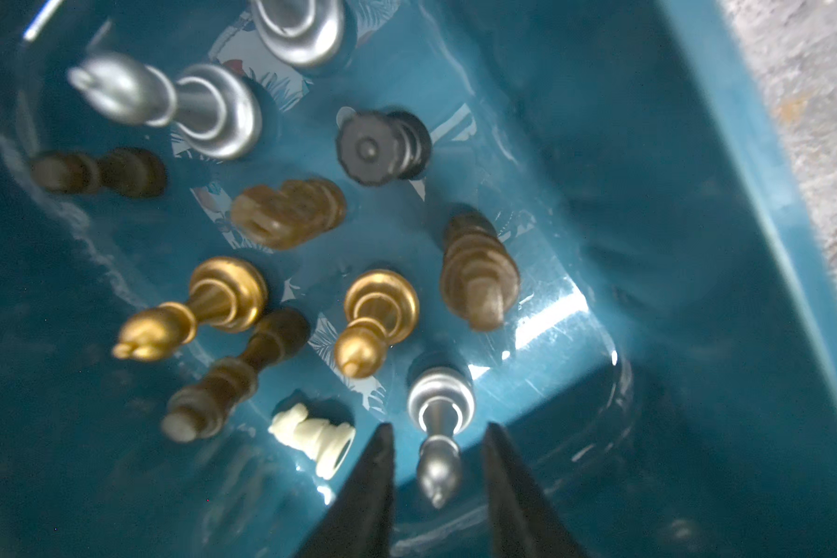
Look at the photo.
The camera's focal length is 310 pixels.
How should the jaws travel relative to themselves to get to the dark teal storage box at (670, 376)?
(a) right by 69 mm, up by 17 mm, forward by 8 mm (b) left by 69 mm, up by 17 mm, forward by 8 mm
a
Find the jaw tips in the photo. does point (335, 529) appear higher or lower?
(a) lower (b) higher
a
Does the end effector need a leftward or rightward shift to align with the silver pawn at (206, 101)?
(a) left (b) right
a
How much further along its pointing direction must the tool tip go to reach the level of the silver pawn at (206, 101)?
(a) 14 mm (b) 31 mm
b
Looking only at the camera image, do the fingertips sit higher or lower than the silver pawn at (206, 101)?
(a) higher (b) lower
b
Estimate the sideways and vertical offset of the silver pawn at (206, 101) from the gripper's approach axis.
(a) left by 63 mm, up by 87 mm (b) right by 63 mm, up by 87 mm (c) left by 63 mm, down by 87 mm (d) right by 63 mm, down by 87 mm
a
